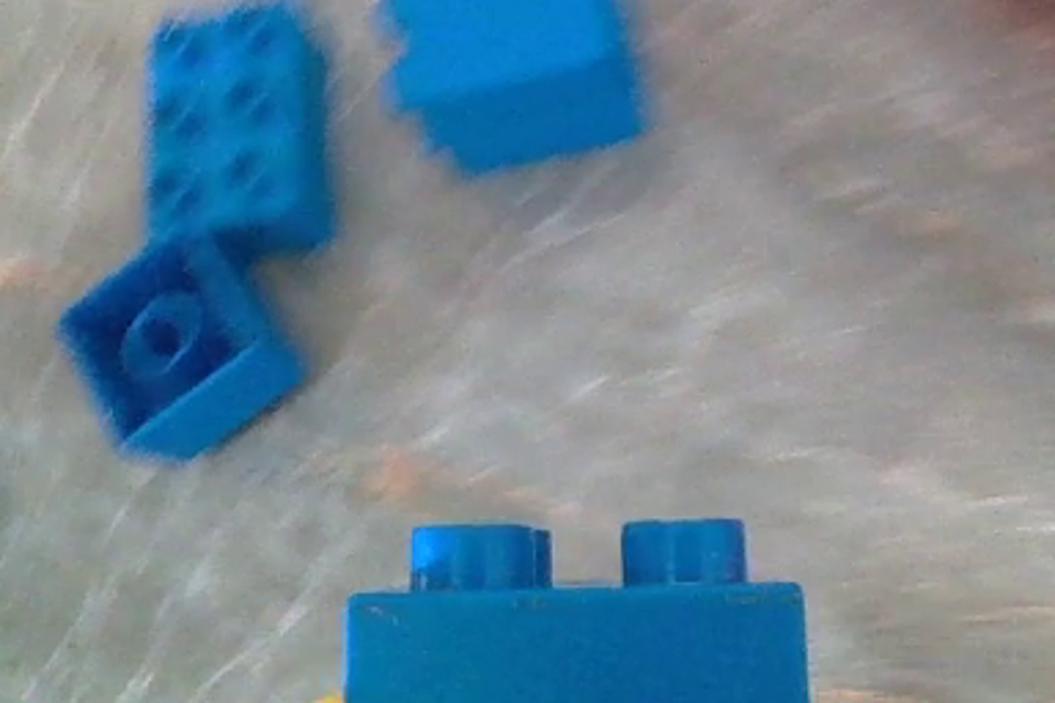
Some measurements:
(1) Estimate how far from the lens the smaller blue brick @ column 182, row 355 is. [m]
Solution: 0.193
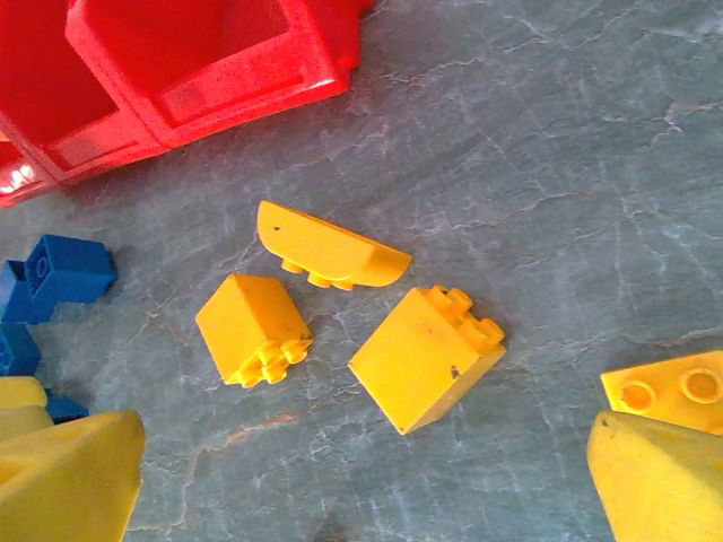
(2) Estimate how far from the lens the yellow block @ column 340, row 259 is. [m]
Solution: 0.166
